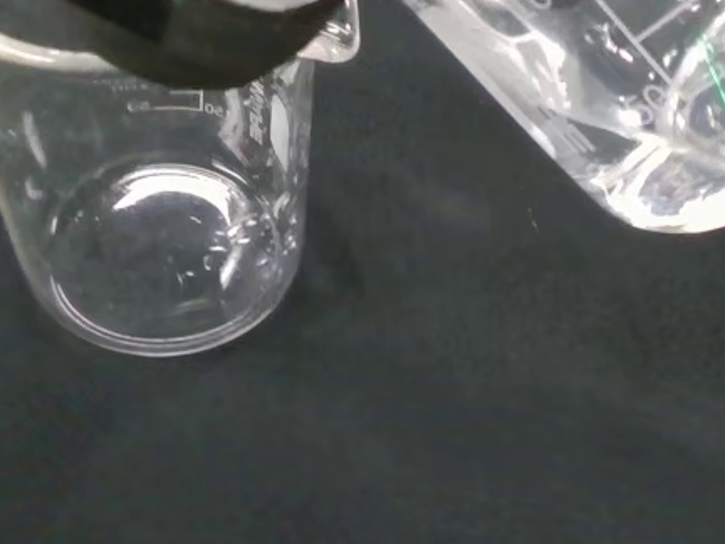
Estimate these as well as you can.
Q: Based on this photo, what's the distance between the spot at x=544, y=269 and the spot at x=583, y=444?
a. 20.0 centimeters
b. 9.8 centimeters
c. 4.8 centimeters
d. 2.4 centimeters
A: c. 4.8 centimeters
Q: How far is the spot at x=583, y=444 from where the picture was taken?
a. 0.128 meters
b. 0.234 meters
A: b. 0.234 meters
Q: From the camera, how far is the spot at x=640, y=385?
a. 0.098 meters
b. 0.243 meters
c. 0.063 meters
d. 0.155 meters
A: b. 0.243 meters
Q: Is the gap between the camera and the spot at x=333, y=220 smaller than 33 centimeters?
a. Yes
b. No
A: a. Yes
